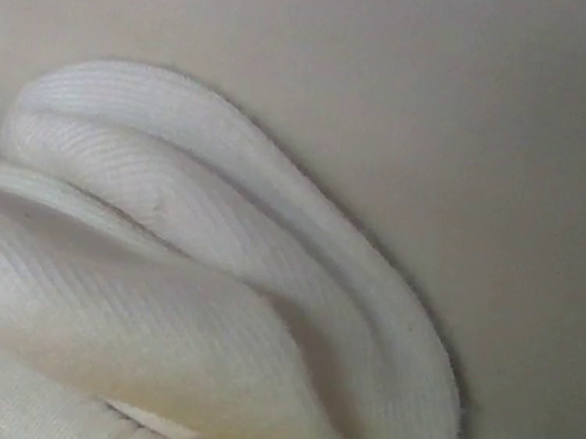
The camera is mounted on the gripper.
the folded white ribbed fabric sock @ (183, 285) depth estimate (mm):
68
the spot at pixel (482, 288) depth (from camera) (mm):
64
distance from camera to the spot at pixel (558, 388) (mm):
65
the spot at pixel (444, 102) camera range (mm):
59
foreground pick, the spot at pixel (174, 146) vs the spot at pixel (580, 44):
spot at pixel (580, 44)
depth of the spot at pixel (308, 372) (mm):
69
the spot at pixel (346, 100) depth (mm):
63
